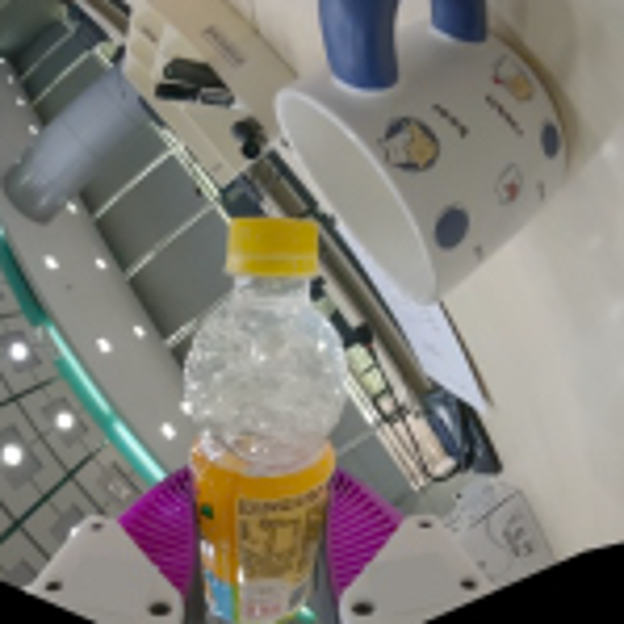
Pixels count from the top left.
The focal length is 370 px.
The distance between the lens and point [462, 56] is 0.08 meters.
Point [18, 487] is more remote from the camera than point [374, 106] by 1.48 meters.
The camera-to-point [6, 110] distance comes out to 4.15 meters.
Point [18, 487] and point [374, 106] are 2.66 meters apart.
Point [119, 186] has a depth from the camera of 5.56 meters.
